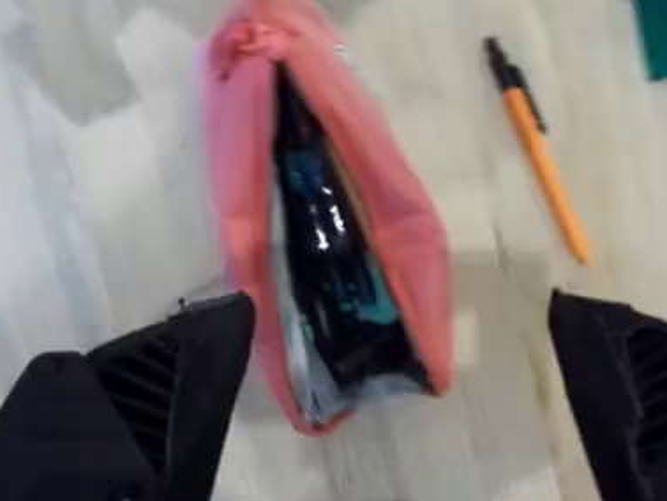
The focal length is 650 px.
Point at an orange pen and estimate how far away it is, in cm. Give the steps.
Position in the image: (540, 154)
Opposite edges: (492, 37), (586, 264)
Apparent size = sqrt((586 - 492)**2 + (264 - 37)**2) = 246 px
Real size ~ 14.5 cm
Depth = focal length * real size / apparent size = 650 * 14.5 / 246 = 38.3 cm
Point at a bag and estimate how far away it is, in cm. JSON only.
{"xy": [339, 258], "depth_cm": 34.6}
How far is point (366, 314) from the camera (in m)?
0.354
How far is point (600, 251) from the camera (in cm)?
39.8
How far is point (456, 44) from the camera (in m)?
0.379
